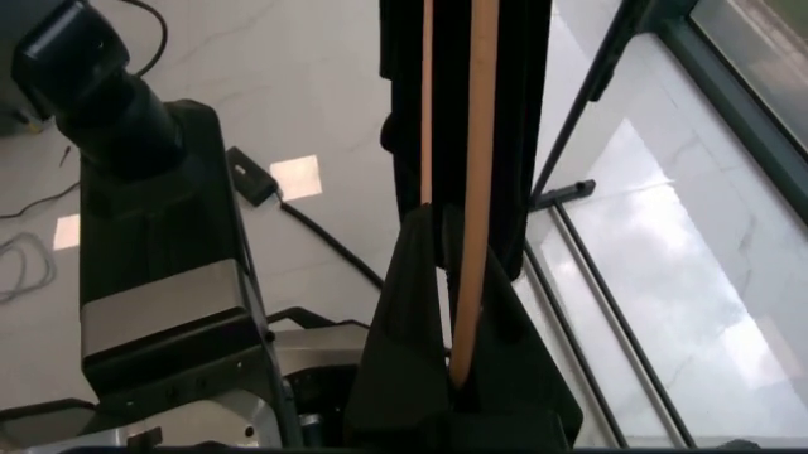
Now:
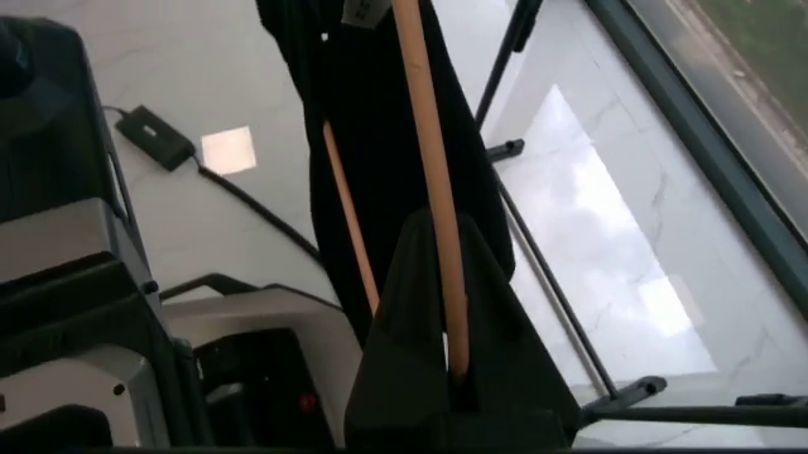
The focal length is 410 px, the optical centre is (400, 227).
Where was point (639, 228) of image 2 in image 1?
[724, 274]
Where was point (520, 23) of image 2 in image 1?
[598, 75]
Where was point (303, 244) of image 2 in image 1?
[374, 277]
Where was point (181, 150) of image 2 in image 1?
[266, 187]
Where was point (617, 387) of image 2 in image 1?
[699, 445]
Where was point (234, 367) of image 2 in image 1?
[313, 398]
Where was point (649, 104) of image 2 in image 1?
[733, 141]
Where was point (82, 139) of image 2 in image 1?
[220, 206]
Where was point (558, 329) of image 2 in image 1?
[632, 379]
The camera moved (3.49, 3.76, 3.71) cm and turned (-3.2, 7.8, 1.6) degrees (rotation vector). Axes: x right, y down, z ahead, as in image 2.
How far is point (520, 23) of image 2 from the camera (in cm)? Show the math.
Same point in image 1: (598, 75)
Lens distortion: small
Corrected for the turn = (598, 75) rotated by (3.2, -7.8, -1.6) degrees = (532, 53)
Shift in y = 53 - 23 = 30 px
Pixels from centre = 53 - 227 = -174 px
Depth = (focal length * move down - pixels from centre * move ahead) / shift = (410 * 3.76 - (-174) * 3.71) / 30 = (1541.6 - (-645.54)) / 30 = 2187.14 / 30 = 72.9 cm
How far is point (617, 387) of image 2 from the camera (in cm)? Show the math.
Same point in image 1: (699, 445)
Lens distortion: small
Corrected for the turn = (699, 445) rotated by (3.2, -7.8, -1.6) degrees = (620, 393)
Shift in y = 393 - 387 = 6 px, too small to triangulate
Estimated depth: about 97.3 cm
